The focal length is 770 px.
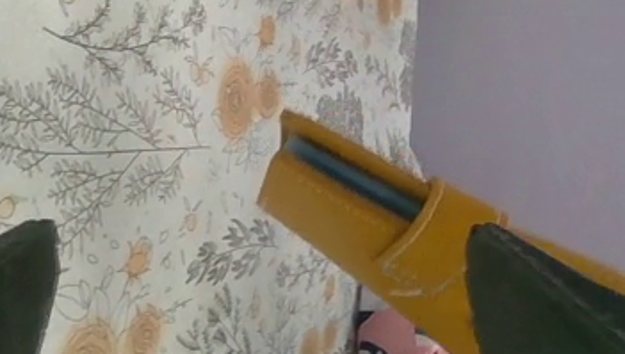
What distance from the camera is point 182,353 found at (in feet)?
1.303

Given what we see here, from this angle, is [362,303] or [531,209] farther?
[531,209]

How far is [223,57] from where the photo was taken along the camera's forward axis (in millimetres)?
415

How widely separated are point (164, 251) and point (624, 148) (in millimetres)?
544

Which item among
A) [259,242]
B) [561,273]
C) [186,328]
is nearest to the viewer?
[561,273]

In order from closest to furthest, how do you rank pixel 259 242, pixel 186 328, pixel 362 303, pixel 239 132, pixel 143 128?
pixel 143 128 → pixel 186 328 → pixel 239 132 → pixel 259 242 → pixel 362 303

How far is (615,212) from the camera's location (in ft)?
2.518

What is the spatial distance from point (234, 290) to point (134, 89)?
0.153 metres

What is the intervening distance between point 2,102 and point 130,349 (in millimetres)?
141

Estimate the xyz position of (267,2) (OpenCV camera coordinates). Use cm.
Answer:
(-2.8, -10.6, 45.9)

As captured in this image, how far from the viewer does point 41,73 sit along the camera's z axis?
0.284 meters

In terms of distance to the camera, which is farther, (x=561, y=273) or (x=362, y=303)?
(x=362, y=303)

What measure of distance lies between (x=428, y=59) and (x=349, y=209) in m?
0.639

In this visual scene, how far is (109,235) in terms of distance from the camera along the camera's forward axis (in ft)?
1.091

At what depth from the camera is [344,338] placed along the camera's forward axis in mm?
639

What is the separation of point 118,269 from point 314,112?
23.7 cm

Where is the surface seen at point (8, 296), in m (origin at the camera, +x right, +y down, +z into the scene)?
(-0.046, 0.018, 0.115)

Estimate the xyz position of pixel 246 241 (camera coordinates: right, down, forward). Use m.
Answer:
(-0.040, 0.038, 0.457)

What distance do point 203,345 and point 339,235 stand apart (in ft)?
0.733

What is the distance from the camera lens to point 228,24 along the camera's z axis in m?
0.415

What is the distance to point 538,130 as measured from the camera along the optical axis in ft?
2.589

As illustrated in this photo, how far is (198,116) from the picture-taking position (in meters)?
0.393
